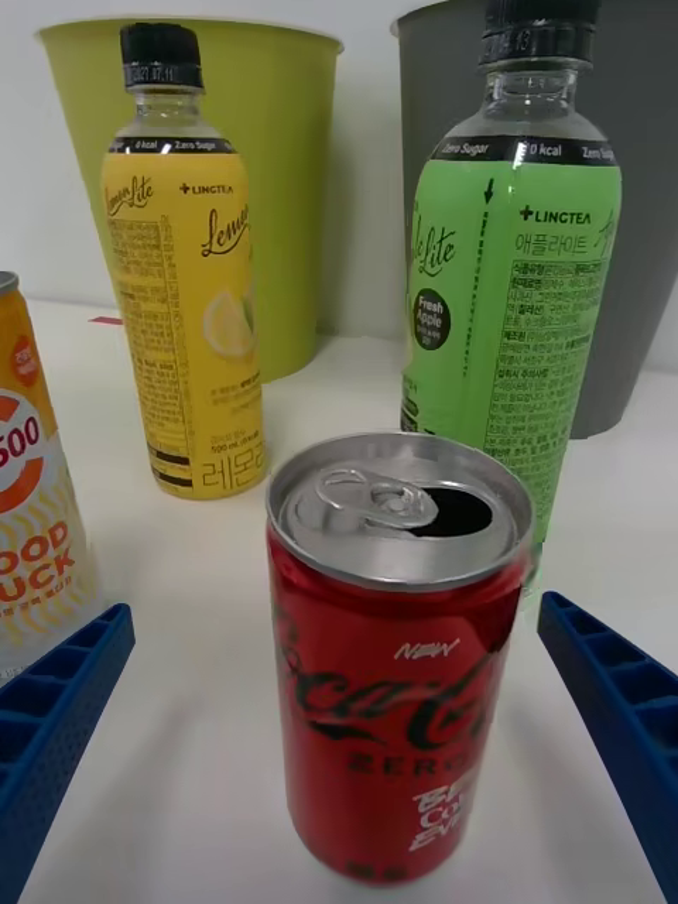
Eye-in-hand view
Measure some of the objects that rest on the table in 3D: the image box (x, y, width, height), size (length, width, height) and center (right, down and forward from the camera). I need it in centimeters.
red soda can: [267, 432, 266, 452]; [4.9, 4.7, 10.5]; [1.1, 5.5, 13.3] cm

